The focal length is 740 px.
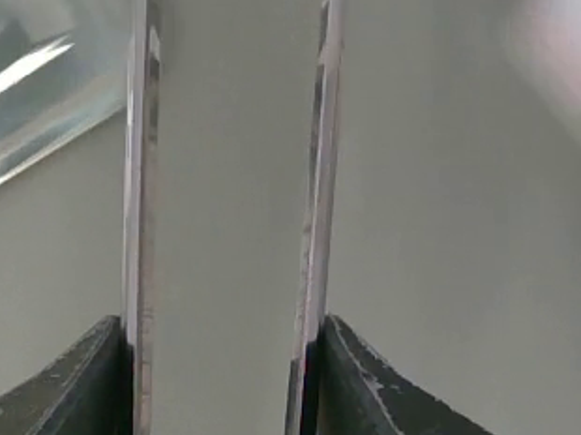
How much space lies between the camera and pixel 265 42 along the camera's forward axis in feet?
1.057

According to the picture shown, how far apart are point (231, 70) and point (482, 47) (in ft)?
0.350

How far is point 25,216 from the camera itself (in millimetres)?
337

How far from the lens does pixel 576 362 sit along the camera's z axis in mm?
314

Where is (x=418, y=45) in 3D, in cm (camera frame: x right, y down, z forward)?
(5.4, -7.2, 31.6)

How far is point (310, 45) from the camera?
0.320 meters

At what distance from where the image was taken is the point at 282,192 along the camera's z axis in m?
0.324

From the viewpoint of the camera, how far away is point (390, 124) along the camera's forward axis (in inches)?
12.53

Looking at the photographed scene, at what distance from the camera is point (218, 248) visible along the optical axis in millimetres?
328

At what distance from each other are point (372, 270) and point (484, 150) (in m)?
0.069

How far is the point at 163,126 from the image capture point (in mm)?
328

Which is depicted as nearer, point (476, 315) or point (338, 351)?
point (338, 351)

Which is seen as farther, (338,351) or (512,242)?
(512,242)

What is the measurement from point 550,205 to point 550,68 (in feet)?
0.184

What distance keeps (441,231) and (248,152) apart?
0.295ft

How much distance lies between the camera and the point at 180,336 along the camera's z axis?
331 mm

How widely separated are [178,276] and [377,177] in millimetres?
99

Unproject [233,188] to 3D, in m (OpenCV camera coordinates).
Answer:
(-0.026, -0.013, 0.326)

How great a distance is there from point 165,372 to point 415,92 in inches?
6.53

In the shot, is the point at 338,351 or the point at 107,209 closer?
the point at 338,351

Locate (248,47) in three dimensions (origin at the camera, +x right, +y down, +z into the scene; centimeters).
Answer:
(-1.9, -7.4, 32.3)
